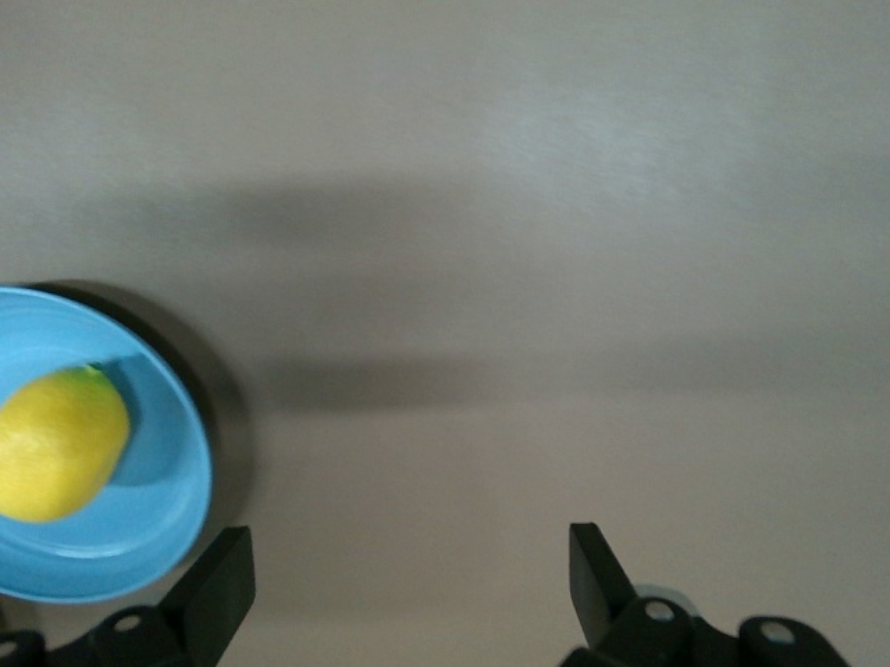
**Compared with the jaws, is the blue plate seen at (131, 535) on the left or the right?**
left

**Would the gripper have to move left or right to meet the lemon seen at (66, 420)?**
left

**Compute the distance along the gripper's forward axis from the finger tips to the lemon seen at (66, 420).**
roughly 0.106 meters

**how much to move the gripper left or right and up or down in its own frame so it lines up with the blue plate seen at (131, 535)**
left: 0.186 meters, down: 0.085 meters

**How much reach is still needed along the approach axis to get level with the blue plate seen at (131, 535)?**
roughly 0.163 meters

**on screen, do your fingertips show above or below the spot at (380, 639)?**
above

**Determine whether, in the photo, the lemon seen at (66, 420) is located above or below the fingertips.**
above

